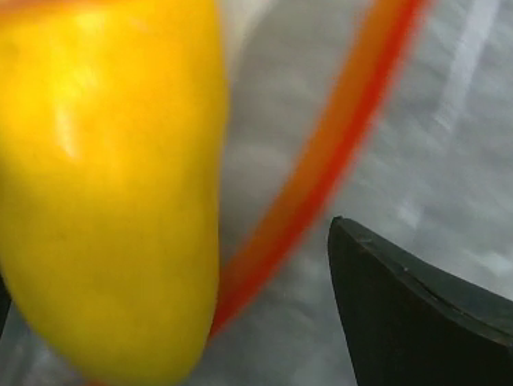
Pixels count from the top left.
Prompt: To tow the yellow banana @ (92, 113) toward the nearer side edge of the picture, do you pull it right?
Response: no

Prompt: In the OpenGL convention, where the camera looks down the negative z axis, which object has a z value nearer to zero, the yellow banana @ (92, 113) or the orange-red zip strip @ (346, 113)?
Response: the yellow banana

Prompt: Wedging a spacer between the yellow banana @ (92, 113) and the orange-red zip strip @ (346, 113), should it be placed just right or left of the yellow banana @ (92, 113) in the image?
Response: right

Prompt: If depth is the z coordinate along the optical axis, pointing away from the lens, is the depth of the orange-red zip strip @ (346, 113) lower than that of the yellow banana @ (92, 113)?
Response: no

